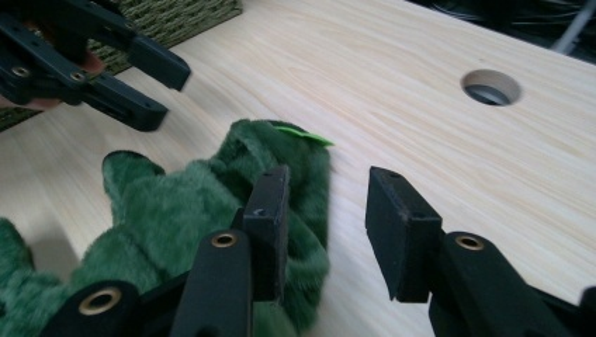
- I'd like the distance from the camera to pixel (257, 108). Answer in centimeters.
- 27.8 centimeters.
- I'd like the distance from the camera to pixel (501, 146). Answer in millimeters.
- 234 millimeters.
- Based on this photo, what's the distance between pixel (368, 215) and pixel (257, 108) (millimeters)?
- 197 millimeters.
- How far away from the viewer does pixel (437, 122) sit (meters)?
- 0.252 meters.
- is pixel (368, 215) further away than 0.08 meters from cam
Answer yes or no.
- Yes.
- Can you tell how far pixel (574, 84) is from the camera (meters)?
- 0.265 meters.
